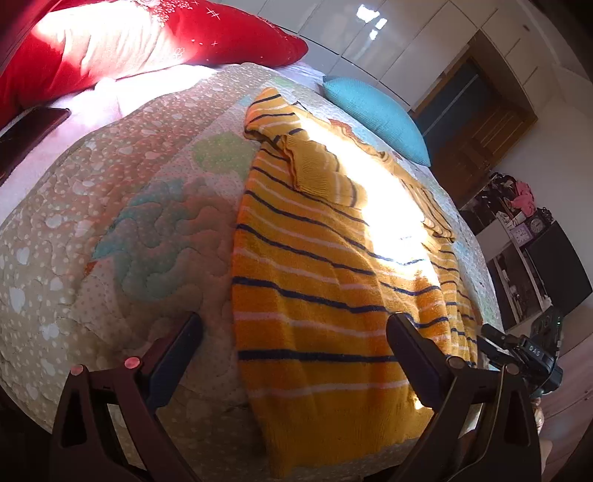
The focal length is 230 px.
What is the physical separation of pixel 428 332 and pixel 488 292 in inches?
18.15

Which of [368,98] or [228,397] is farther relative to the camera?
[368,98]

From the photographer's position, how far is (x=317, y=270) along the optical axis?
17.1 centimetres

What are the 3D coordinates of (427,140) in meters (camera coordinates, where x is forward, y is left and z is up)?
(2.713, -1.997, 1.604)

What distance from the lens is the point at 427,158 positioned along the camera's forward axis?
0.634 meters

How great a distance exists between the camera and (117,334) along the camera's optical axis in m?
0.082

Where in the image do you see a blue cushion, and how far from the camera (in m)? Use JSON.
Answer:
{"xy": [374, 111], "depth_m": 0.564}

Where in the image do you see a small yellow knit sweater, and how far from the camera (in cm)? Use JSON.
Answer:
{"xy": [319, 267], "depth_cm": 17.4}

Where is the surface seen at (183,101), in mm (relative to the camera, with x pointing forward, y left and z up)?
(233, 149, 197)

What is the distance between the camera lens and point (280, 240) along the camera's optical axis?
0.567 feet

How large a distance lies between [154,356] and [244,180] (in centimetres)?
17.3

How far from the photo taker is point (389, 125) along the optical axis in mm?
584

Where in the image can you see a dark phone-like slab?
[30,126]

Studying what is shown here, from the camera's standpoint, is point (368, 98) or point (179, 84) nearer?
point (179, 84)

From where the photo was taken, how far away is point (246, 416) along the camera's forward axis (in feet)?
0.314

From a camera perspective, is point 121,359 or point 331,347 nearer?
point 121,359

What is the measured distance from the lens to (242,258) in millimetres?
138

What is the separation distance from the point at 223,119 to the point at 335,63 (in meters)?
2.028

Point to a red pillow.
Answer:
(148, 41)

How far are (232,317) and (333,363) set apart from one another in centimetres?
6.7

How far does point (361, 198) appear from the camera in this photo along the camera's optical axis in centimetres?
27.2
